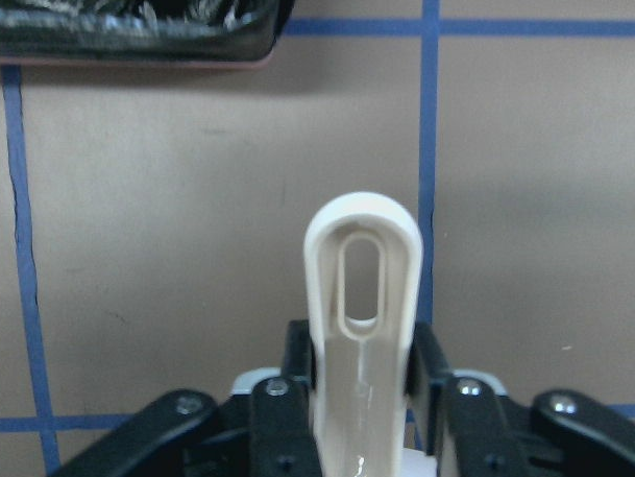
- Could you estimate how far the point at 430,343 is from the camera? A rough figure will do.
- 14 cm.
- Q: distance between the point at 611,172 and the point at 430,343? A rough figure will do.
- 24 cm.
- camera to the point at 448,435 distance pls
A rough figure will do.
- 10 cm.
- Which is the closer of the two, the point at 611,172 or the point at 400,312?
- The point at 400,312.
- What depth does the camera see the point at 165,390 at? A rough figure will do.
- 31 cm.
- How far from the camera would you say the point at 621,365 is? A rough figure will do.
- 32 cm.
